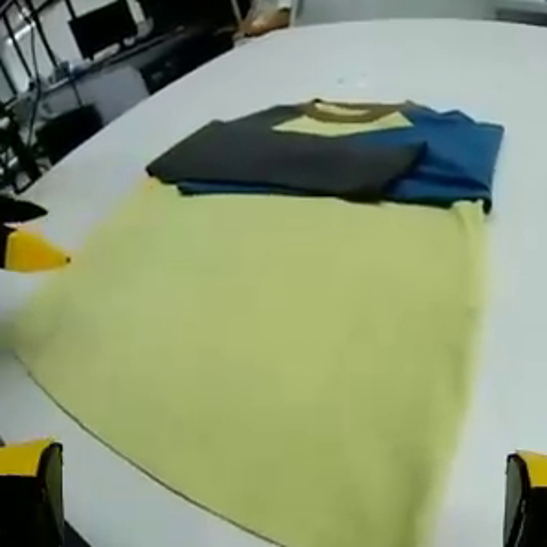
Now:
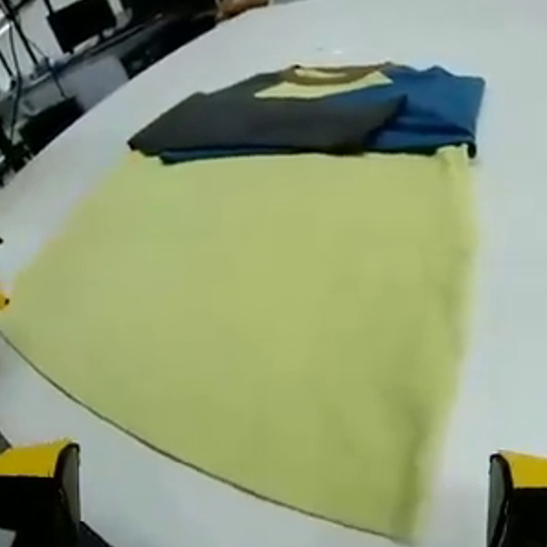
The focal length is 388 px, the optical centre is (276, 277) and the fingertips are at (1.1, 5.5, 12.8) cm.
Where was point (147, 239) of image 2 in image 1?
[163, 274]
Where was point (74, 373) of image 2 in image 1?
[86, 401]
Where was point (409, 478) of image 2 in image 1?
[407, 528]
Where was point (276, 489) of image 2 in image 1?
[275, 529]
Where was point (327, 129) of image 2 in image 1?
[346, 172]
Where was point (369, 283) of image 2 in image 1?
[381, 338]
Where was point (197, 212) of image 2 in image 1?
[213, 250]
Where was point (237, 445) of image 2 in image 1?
[242, 486]
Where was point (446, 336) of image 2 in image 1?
[453, 394]
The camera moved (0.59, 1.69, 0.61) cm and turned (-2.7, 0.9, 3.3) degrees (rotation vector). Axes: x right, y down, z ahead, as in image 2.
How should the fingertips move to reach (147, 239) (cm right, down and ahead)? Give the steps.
Same point in image 1: (163, 274)
Lens distortion: too large to triangulate
Depth by eye ≈ 28.4 cm
Right of the camera ≈ -9.8 cm
Down from the camera ≈ -2.9 cm
Offset = (right, down, depth) - fingertips = (-9.8, -2.9, 28.4) - (1.1, 5.5, 12.8) = (-10.9, -8.4, 15.6) cm
Between the fingers? no
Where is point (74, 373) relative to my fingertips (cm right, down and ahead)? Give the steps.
Same point in image 1: (86, 401)
Lens distortion: too large to triangulate
Depth by eye ≈ 21.7 cm
Right of the camera ≈ -12.8 cm
Down from the camera ≈ 6.1 cm
Offset = (right, down, depth) - fingertips = (-12.8, 6.1, 21.7) - (1.1, 5.5, 12.8) = (-13.9, 0.6, 8.9) cm
Between the fingers? no
